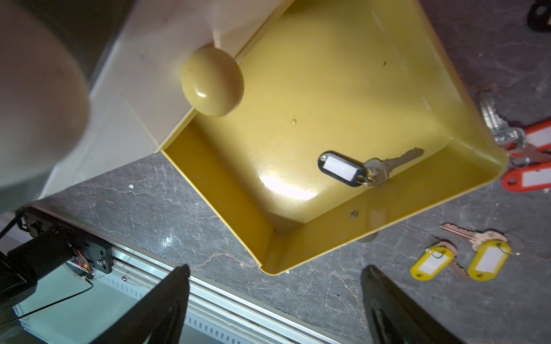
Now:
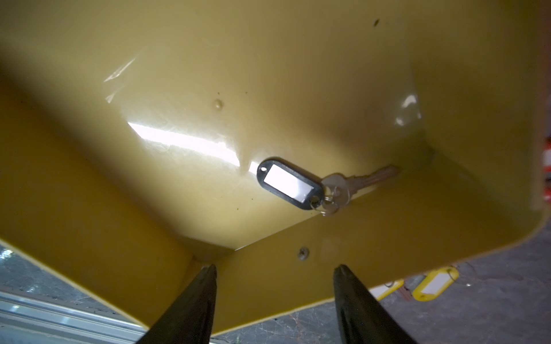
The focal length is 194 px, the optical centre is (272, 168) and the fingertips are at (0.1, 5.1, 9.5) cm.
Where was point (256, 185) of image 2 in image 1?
[318, 171]
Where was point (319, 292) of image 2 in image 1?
[365, 230]
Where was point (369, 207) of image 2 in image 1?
[401, 179]
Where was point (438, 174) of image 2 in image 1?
[452, 150]
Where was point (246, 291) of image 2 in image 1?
[315, 241]
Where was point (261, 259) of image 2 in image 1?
[323, 224]
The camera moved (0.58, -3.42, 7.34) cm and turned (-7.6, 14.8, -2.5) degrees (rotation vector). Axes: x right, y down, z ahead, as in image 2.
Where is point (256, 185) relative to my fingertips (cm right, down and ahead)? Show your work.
Match in image 1: (318, 171)
Lens distortion: small
With the camera's turn undone = (318, 171) rotated by (7.6, -14.8, 2.5) degrees = (268, 146)
Parallax in y = 146 - 185 = -39 px
Pixels from centre = 146 - 168 = -22 px
Depth = (focal length × move down - pixels from centre × move ahead) / parallax = (194 × (-3.42) - (-22) × 7.34) / (-39) = (-663.48 - (-161.48)) / (-39) = -502 / (-39) = 12.9 cm
Right of the camera = (x - centre x) × depth / focal length = (256 - 272) × 12.9 / 194 = -1.1 cm
Down from the camera = (y - centre y) × depth / focal length = (185 - 168) × 12.9 / 194 = 1.1 cm
Offset = (right, down, depth) - fingertips = (-1.1, 1.1, 12.9) - (0.1, 5.1, 9.5) = (-1.2, -4.0, 3.4) cm
Would closing now pinch that exact spot? no
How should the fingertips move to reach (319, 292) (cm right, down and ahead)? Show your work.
Match in image 1: (365, 230)
Lens distortion: small
With the camera's turn undone = (365, 230) rotated by (7.6, -14.8, 2.5) degrees = (305, 201)
Parallax in y = 201 - 292 = -91 px
Pixels from centre = 201 - 168 = 33 px
Depth = (focal length × move down - pixels from centre × move ahead) / parallax = (194 × (-3.42) - 33 × 7.34) / (-91) = (-663.48 - 242.22) / (-91) = -905.7 / (-91) = 10.0 cm
Right of the camera ≈ 2.4 cm
Down from the camera ≈ 6.0 cm
Offset = (right, down, depth) - fingertips = (2.4, 6.0, 10.0) - (0.1, 5.1, 9.5) = (2.3, 0.9, 0.5) cm
Would closing now pinch that exact spot? maybe
